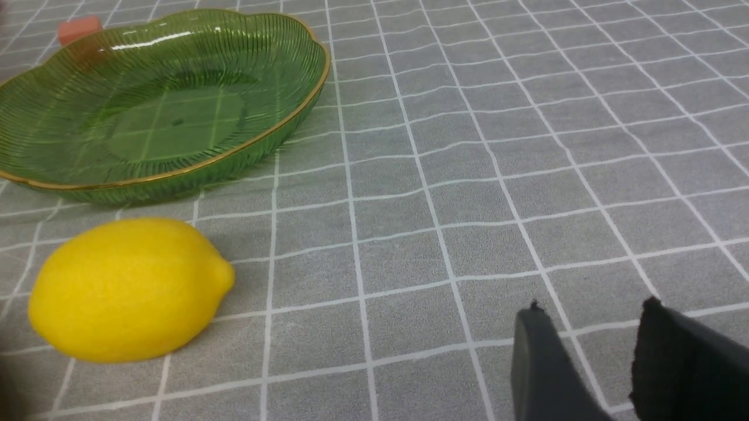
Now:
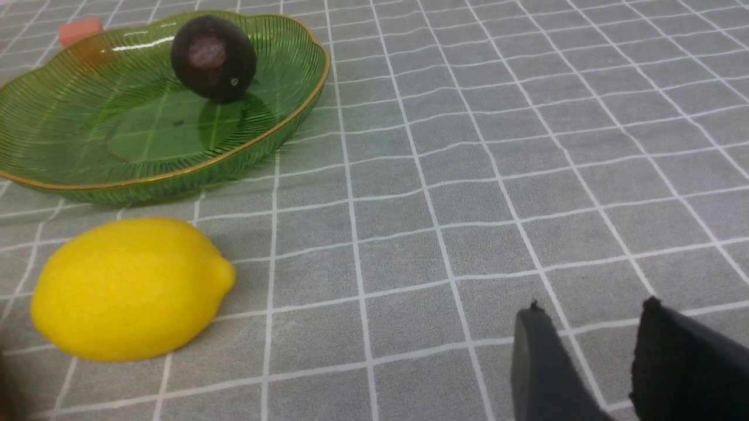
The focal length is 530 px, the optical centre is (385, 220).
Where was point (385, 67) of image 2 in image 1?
[386, 66]
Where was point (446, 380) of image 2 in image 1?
[446, 382]
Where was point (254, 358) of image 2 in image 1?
[254, 359]
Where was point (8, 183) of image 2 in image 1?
[6, 183]
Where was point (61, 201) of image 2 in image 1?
[59, 201]
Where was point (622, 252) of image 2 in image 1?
[625, 253]
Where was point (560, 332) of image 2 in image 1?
[562, 333]
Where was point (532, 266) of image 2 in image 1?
[534, 267]
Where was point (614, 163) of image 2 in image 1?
[616, 162]
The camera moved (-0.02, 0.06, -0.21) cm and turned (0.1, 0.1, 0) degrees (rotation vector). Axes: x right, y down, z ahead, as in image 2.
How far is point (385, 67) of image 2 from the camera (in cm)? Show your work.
Match in image 1: (386, 66)
Lens distortion: small
Without the rotation = (386, 66) rotated by (-0.1, -0.1, 0) degrees = (385, 67)
Parallax in x = 385 - 385 = 0 px, too small to triangulate
Estimated depth ~ 47.2 cm
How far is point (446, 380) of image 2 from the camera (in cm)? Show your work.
Match in image 1: (446, 382)
Lens distortion: small
Without the rotation = (446, 382) rotated by (-0.1, -0.1, 0) degrees = (445, 383)
Parallax in y = 383 - 380 = 3 px, too small to triangulate
Estimated depth ~ 23.6 cm
